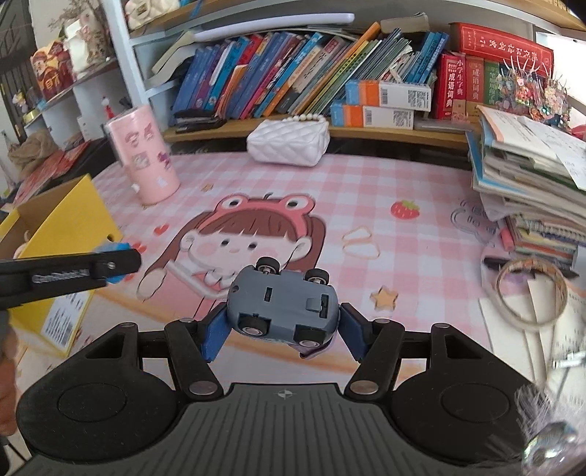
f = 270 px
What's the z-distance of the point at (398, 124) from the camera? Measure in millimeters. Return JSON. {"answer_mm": 399}
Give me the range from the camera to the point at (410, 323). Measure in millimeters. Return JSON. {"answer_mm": 204}
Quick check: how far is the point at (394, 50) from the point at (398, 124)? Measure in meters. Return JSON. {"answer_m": 0.138}
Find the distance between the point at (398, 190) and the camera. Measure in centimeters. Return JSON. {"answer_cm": 34.2}
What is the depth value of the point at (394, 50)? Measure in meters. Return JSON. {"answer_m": 0.351}
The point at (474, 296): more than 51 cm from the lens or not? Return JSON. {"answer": false}
